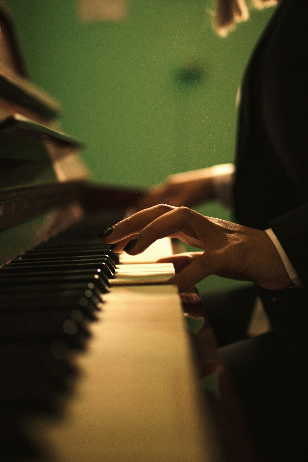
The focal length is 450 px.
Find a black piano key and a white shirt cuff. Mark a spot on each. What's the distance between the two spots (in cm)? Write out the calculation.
Black piano key: at (64, 261), depth: about 40.7 cm
White shirt cuff: at (285, 259), depth: about 39.6 cm
Difference in the image plane: about 19.4 cm
Depth difference = 40.7 - 39.6 = 1.1 cm
Distance = sqrt(difference in the image plane^2 + depth difference^2) = sqrt(19.4^2 + 1.1^2) = 19.4 cm
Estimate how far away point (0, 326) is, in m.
0.292
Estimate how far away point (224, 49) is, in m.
0.404
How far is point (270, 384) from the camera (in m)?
0.430
